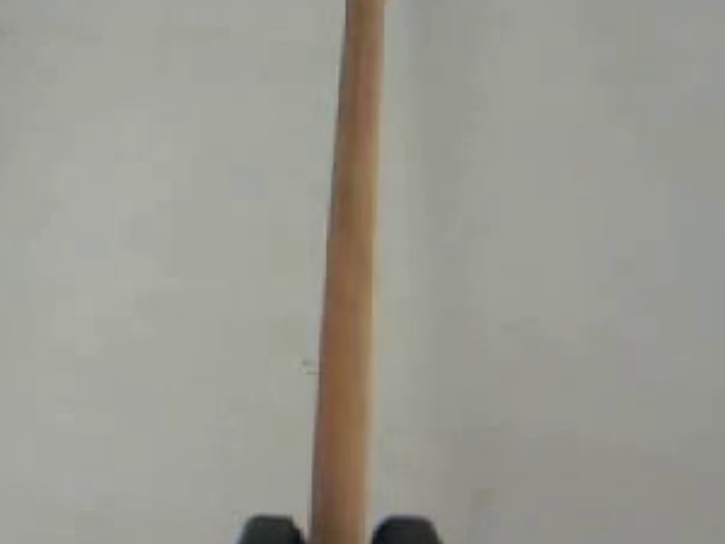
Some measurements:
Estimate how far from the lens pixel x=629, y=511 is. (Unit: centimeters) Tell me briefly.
Seen from the camera, pixel x=629, y=511 lies at a depth of 26.2 centimeters.
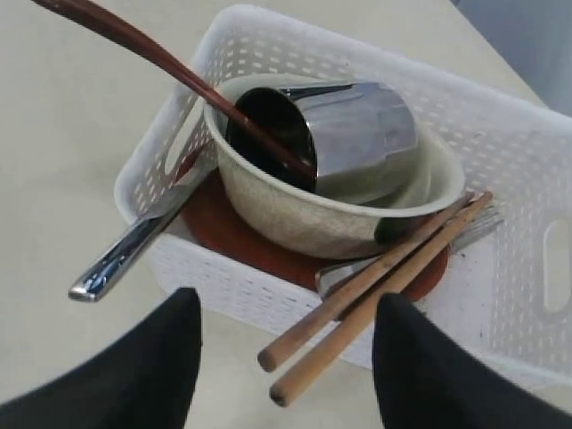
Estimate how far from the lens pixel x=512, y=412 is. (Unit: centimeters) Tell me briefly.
Seen from the camera, pixel x=512, y=412 lies at a depth of 7.0 centimeters.
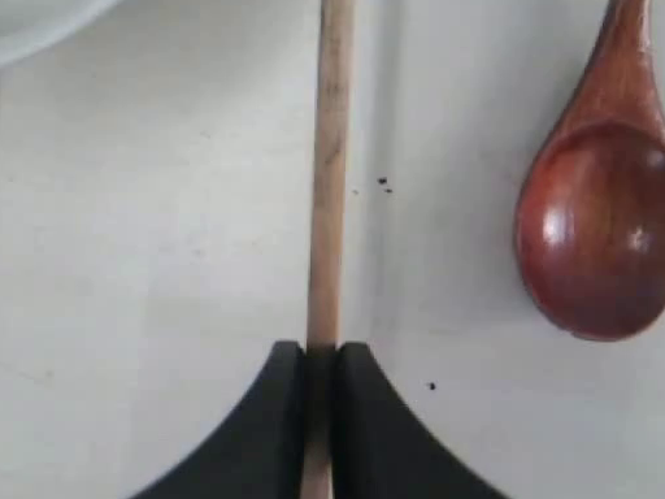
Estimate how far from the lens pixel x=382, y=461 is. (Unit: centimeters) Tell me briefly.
Seen from the camera, pixel x=382, y=461 lies at a depth of 7.8 centimeters.
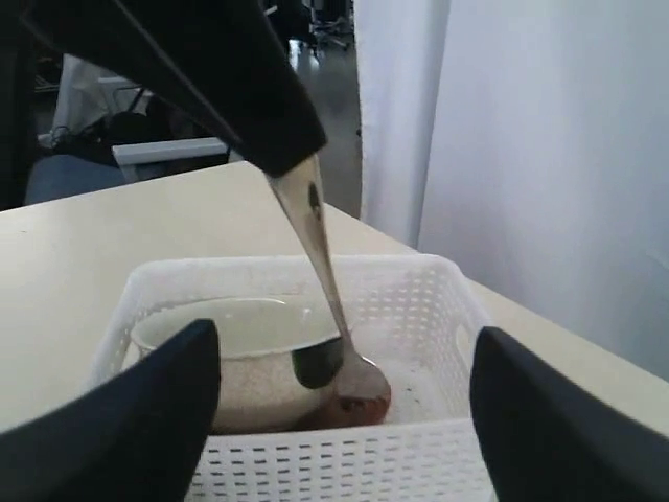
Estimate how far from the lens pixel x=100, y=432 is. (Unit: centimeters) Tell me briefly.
Seen from the camera, pixel x=100, y=432 lies at a depth of 6.9 centimeters.
